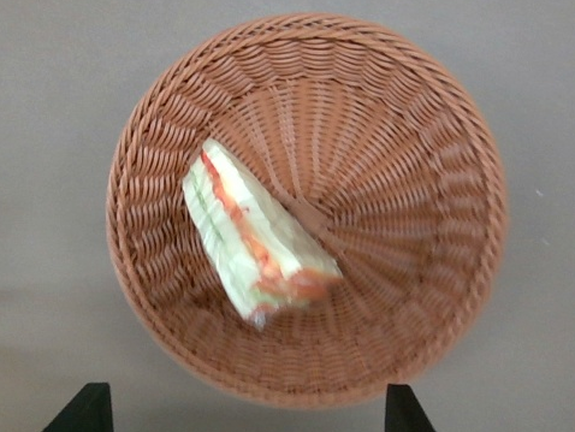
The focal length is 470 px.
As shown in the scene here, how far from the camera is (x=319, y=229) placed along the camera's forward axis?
1.239 ft

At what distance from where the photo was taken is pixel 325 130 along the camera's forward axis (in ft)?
1.210

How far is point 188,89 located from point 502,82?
0.797ft

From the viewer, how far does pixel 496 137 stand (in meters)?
0.379

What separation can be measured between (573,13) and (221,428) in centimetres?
45.9

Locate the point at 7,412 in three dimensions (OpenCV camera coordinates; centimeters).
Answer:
(-26.9, 18.8, 43.6)

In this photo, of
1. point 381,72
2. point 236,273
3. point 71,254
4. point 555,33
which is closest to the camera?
point 236,273

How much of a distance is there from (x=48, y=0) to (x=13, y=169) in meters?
0.138

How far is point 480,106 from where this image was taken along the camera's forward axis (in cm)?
37.5

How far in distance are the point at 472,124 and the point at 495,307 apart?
17.4cm

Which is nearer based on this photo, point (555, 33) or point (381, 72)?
point (381, 72)

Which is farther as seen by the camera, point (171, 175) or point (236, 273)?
point (171, 175)

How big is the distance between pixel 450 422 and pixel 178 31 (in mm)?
417

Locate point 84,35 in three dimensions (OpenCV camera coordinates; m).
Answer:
(-0.160, -0.142, 0.374)

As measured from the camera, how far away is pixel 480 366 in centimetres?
41.6

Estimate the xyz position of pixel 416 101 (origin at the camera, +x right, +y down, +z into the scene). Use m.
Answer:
(0.094, -0.083, 0.344)

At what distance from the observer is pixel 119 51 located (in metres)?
0.375

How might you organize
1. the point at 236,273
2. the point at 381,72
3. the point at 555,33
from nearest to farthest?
1. the point at 236,273
2. the point at 381,72
3. the point at 555,33

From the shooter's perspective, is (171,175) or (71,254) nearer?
(171,175)

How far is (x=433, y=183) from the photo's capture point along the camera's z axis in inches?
14.49

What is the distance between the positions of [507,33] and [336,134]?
0.499 feet

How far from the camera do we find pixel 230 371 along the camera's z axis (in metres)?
0.368

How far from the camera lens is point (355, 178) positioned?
0.372m
